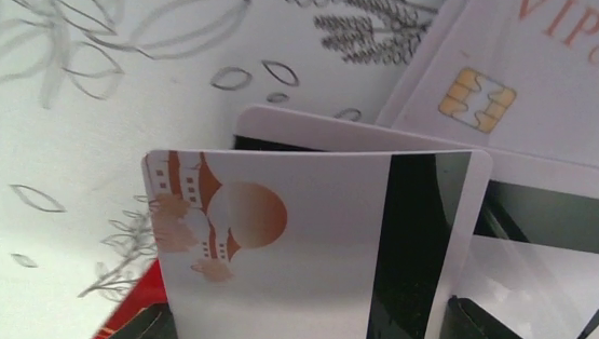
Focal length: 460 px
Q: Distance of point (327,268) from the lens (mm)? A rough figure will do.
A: 80mm
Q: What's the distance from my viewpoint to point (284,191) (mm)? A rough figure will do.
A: 73mm
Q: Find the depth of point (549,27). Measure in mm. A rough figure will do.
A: 74mm
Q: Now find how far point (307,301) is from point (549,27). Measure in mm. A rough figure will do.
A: 62mm
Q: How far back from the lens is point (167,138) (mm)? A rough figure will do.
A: 86mm
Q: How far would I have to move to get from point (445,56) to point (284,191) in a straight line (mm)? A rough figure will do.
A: 35mm
